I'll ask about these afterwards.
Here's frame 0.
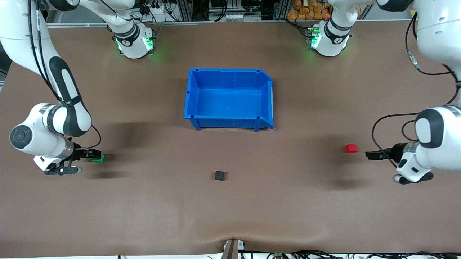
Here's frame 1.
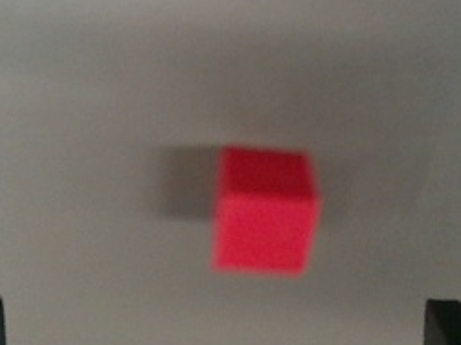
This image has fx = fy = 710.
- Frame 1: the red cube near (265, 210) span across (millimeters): 37
